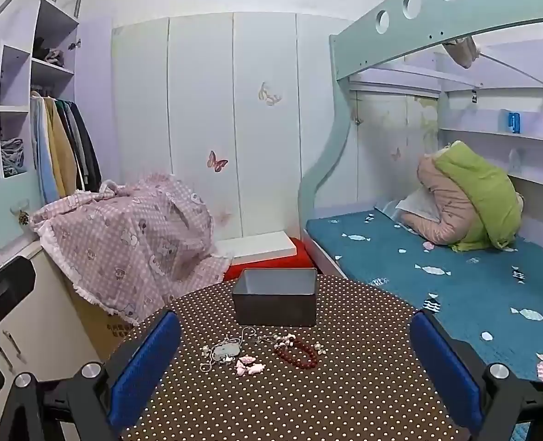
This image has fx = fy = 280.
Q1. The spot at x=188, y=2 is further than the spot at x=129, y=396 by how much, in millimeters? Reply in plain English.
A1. The additional distance from the camera to the spot at x=188, y=2, beyond the spot at x=129, y=396, is 1281 millimetres.

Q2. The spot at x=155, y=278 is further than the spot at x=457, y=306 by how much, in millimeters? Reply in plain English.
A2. The additional distance from the camera to the spot at x=155, y=278, beyond the spot at x=457, y=306, is 170 millimetres.

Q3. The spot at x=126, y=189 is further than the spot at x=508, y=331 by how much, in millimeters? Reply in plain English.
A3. The additional distance from the camera to the spot at x=126, y=189, beyond the spot at x=508, y=331, is 680 millimetres.

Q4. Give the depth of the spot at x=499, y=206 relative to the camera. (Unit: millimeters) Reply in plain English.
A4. The z-distance from the camera to the spot at x=499, y=206 is 1089 millimetres.

